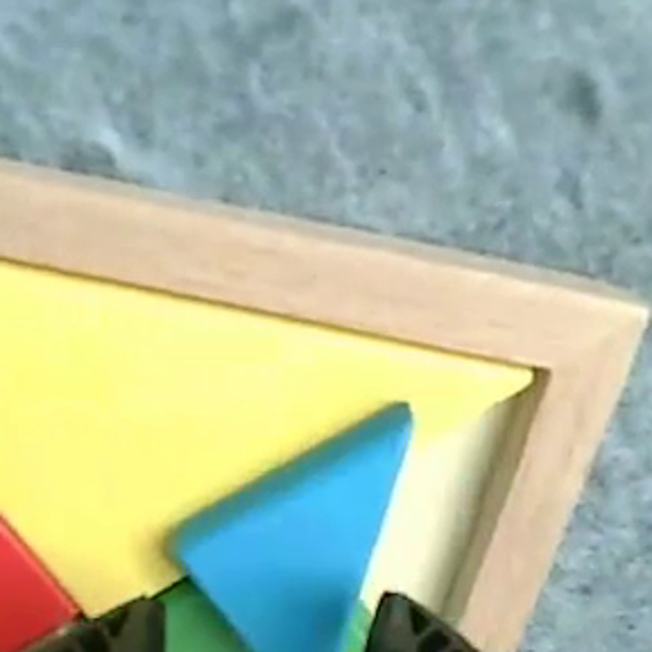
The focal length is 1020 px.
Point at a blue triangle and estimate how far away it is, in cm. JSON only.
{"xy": [281, 551], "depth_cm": 13.9}
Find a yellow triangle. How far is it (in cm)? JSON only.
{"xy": [105, 408], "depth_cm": 13.5}
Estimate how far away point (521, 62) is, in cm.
12.2
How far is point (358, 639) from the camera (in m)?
0.150
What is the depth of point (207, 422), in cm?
13.6
